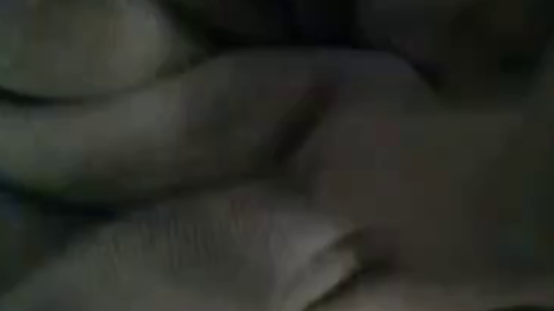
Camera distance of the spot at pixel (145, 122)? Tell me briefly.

Roughly 7.1 centimeters.

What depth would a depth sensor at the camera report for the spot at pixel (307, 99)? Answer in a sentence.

The spot at pixel (307, 99) sits about 7.2 centimeters away.

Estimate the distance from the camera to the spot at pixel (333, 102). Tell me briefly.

Close to 7.2 centimeters.

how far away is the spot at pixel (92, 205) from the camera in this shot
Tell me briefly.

Roughly 7.5 centimeters from the viewpoint.

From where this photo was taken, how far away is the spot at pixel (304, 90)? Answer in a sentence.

The spot at pixel (304, 90) sits about 7.2 centimeters away.

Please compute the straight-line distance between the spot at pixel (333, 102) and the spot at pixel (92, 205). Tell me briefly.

Roughly 3.8 centimeters in a straight line.

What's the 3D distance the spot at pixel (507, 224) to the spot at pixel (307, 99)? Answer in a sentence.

The distance is about 3.6 centimeters.

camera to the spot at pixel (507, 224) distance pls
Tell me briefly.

About 7.1 centimeters.

